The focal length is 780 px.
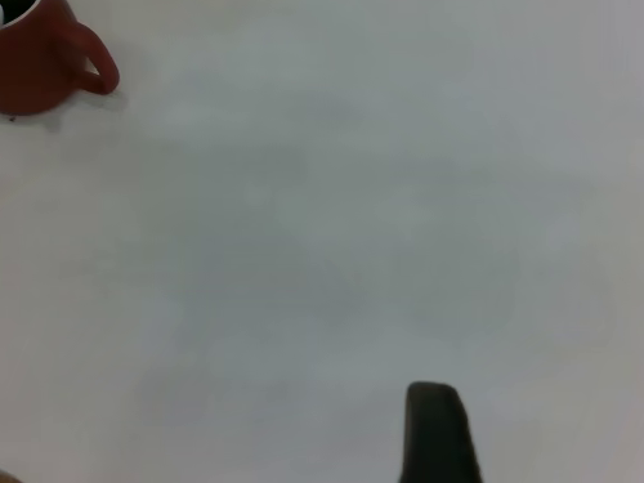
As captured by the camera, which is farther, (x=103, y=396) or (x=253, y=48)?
(x=253, y=48)

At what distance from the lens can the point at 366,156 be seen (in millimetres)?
554

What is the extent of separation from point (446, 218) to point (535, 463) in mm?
164

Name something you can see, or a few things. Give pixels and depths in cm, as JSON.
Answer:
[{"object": "cup", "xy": [12, 49], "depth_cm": 51.4}]

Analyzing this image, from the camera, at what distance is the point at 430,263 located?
51.5 cm

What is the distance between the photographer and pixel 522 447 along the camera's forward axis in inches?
18.19

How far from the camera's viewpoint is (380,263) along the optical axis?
0.515 metres

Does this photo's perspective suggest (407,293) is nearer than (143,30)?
Yes

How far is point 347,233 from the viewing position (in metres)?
0.525

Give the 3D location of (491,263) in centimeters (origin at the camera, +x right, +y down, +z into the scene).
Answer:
(11.0, 1.4, 51.6)

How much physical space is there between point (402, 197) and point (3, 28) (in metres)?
0.284

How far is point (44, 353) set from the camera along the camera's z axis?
48.4cm

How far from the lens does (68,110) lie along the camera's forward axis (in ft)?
1.865

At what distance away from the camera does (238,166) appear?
54.9cm

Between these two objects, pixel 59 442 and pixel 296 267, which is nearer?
pixel 59 442

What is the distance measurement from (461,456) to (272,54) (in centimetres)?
52.2

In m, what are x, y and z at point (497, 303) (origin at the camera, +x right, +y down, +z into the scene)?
(0.111, 0.039, 0.503)

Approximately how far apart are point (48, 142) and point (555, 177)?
14.08 inches
